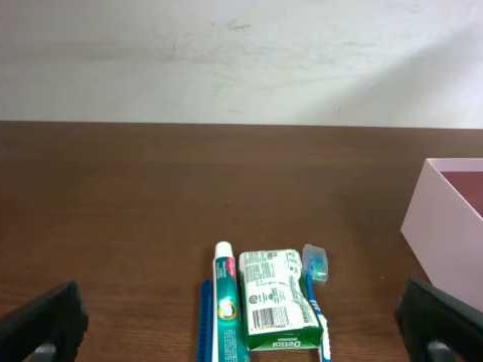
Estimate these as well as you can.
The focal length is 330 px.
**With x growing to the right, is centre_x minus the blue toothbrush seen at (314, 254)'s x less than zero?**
yes

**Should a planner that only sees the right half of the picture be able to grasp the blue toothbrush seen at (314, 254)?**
yes

